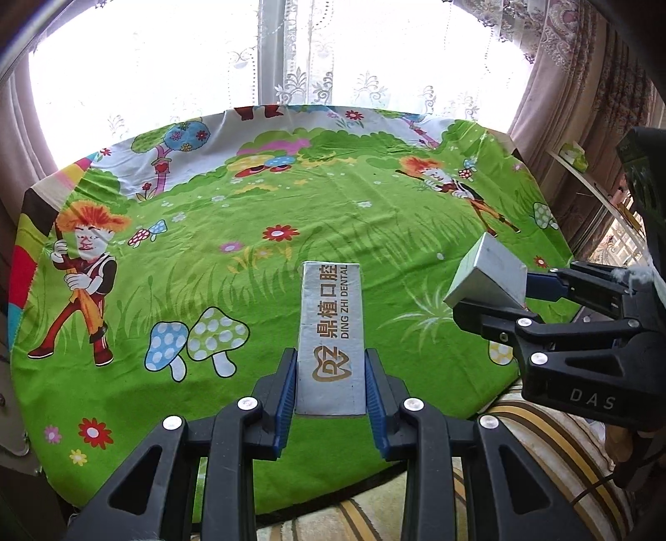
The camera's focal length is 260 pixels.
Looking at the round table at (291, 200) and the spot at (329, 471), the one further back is the round table at (291, 200).
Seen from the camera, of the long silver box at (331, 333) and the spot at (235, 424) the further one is the long silver box at (331, 333).
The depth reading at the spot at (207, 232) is 28.4 cm.
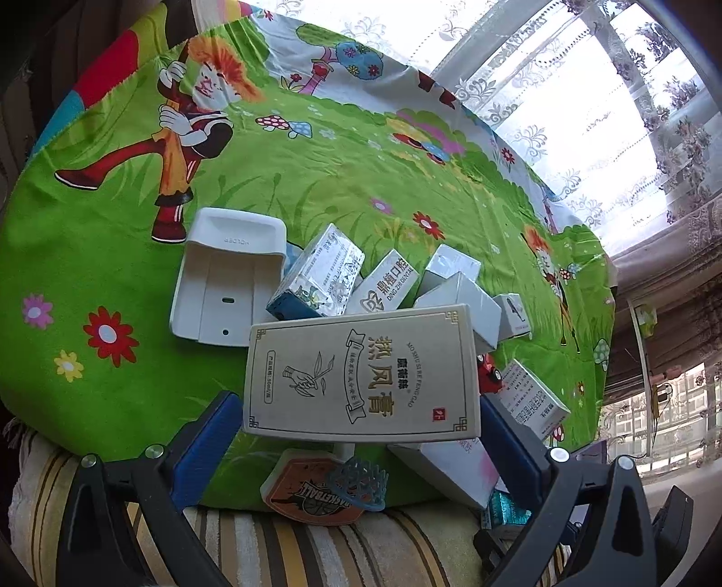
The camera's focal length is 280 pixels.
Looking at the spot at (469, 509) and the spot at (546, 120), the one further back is the spot at (546, 120).
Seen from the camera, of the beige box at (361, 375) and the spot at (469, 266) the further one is the spot at (469, 266).
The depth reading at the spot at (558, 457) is 5.7 cm.
